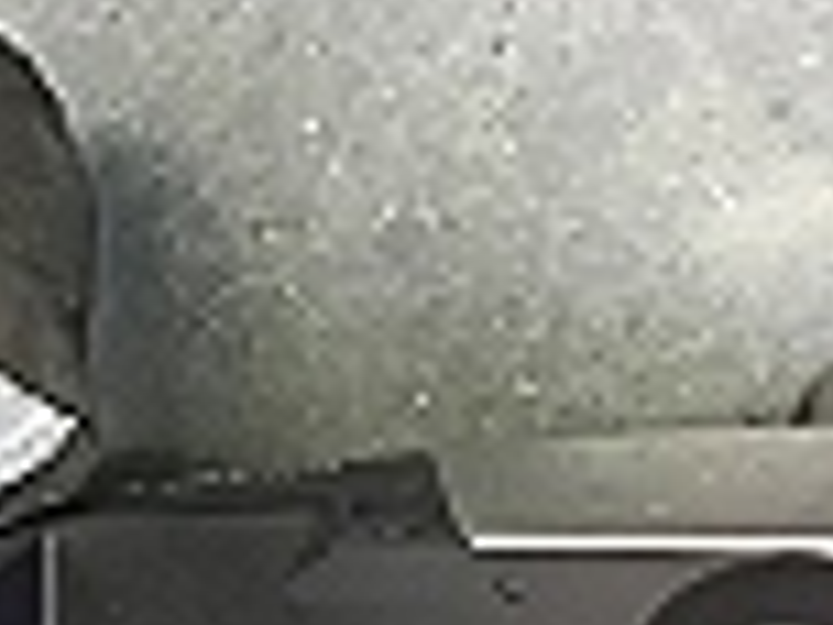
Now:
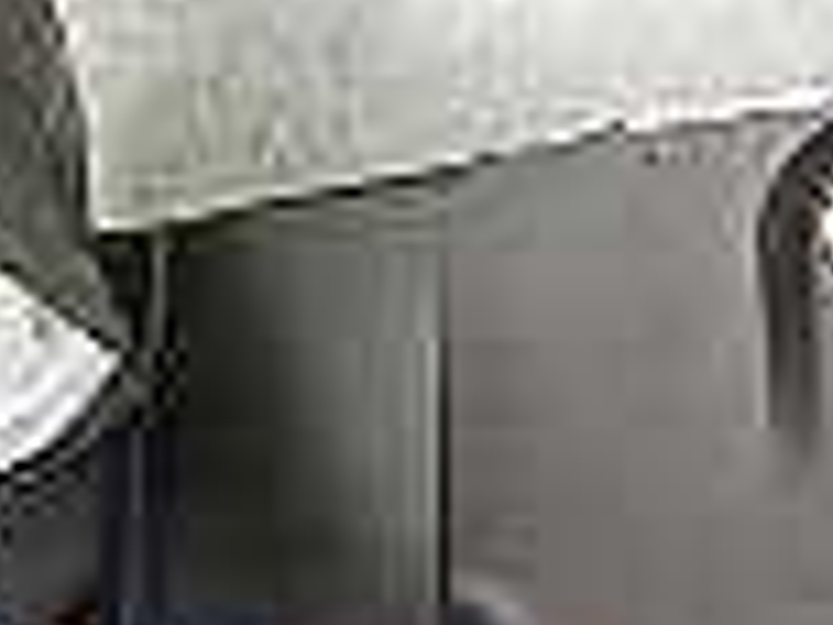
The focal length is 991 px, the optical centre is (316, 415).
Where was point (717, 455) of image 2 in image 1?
out of view
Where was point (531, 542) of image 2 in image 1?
out of view
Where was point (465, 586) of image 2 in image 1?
out of view
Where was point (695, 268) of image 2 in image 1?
out of view
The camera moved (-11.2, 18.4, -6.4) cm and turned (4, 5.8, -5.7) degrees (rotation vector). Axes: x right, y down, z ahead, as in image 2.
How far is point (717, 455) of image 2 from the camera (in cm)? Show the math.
In image 1: out of view, so can't triangulate
Depth ≈ 36.4 cm
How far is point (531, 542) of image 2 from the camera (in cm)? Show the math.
In image 1: out of view, so can't triangulate
Depth ≈ 39.0 cm
